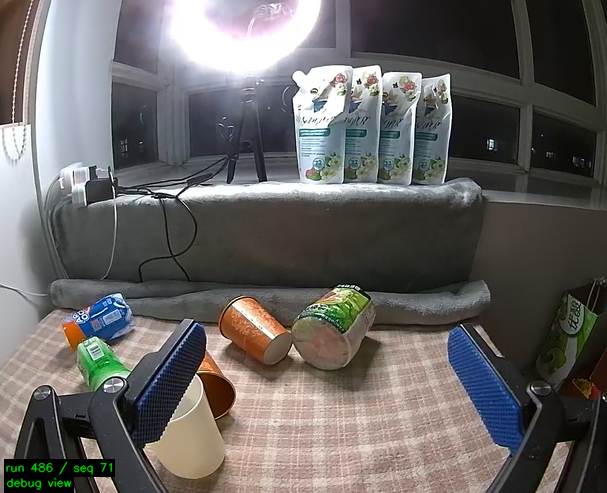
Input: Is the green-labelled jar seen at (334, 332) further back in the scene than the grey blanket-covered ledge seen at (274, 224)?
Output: No
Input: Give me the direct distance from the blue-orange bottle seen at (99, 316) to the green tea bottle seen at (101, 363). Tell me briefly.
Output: They're about 12.0 cm apart.
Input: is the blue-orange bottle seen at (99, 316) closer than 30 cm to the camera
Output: No
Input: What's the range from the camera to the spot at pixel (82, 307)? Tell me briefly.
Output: 44.1 cm from the camera.
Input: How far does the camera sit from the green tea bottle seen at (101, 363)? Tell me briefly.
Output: 26.2 cm, roughly.
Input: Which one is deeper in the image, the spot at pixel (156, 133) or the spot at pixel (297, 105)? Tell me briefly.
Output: I think the spot at pixel (156, 133).
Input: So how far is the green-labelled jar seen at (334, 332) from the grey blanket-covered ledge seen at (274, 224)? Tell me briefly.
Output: Just about 18.8 cm.
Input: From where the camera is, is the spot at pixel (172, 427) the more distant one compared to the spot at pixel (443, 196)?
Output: No
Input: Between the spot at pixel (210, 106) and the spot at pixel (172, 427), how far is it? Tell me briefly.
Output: Close to 121.0 cm.
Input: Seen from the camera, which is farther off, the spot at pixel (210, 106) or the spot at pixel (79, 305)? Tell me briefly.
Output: That's the spot at pixel (210, 106).
